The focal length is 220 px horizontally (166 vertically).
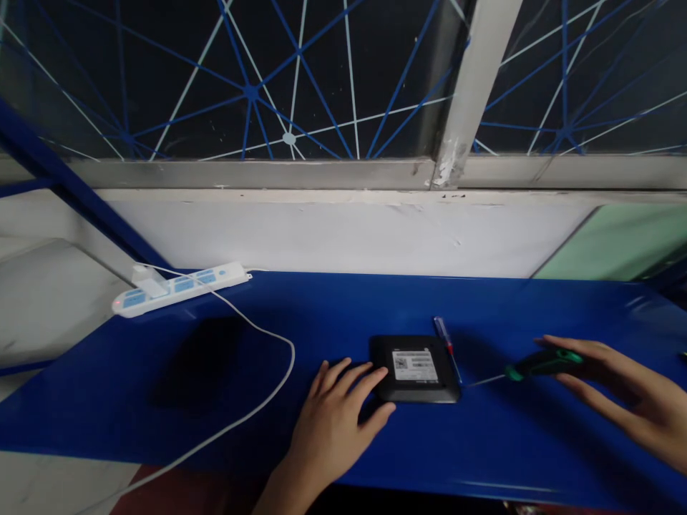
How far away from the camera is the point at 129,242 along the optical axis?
536 mm

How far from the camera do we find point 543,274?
1.631 feet

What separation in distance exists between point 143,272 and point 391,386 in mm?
514

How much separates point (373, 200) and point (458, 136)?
19.1cm

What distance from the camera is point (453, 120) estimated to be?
0.334 meters

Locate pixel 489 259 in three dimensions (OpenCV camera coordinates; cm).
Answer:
(31.9, 0.5, 46.8)

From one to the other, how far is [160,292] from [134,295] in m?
0.069

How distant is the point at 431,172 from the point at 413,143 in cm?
7.4

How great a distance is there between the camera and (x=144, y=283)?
458 millimetres

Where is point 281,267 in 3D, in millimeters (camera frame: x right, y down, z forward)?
(-145, 29, 546)

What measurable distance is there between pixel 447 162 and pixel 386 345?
426 millimetres

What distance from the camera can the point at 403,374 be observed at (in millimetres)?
313

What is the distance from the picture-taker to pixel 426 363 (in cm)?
32.5

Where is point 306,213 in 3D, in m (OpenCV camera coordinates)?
(-0.069, -0.111, 0.426)

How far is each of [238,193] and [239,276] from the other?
0.782 ft

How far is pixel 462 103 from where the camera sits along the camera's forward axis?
314 mm

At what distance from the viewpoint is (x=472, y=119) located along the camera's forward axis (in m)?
0.327

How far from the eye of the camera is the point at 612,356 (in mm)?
186
